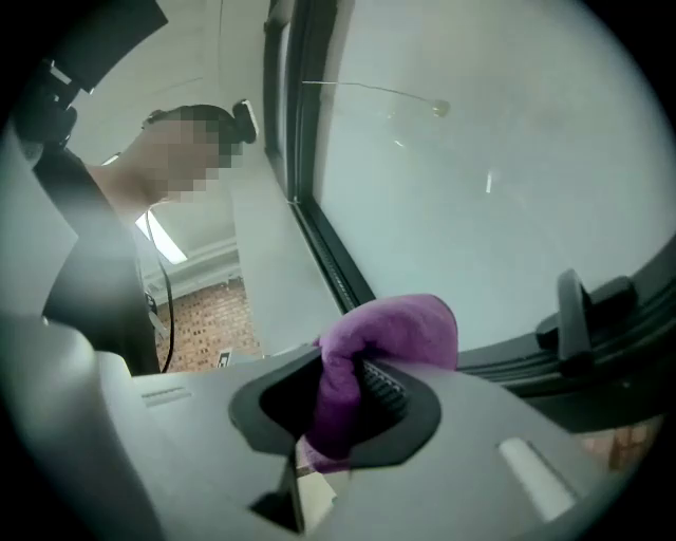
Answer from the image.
Order the cloth seen at x=386, y=333 and the spot at x=463, y=272 by distance to the camera: which is closest? Use a full sentence.
Of the cloth seen at x=386, y=333 and the spot at x=463, y=272, the one in front from the camera's view is the cloth seen at x=386, y=333.
What's the length of the vector from the cloth seen at x=386, y=333 to the spot at x=330, y=143? Use a full sentence.
The 3D distance between the cloth seen at x=386, y=333 and the spot at x=330, y=143 comes to 540 mm.
Let me know the depth of the spot at x=421, y=181. Use a full sentence.
The estimated depth of the spot at x=421, y=181 from the camera is 233 mm.
Can you see whether the spot at x=254, y=273 or the spot at x=323, y=366 is farther from the camera? Use a full sentence.
In terms of distance to the camera, between the spot at x=254, y=273 and the spot at x=323, y=366 the larger belongs to the spot at x=254, y=273.
Could you estimate how far the spot at x=339, y=225 is from the camera? Use a full sentence.
Looking through the camera, the spot at x=339, y=225 is about 557 mm away.
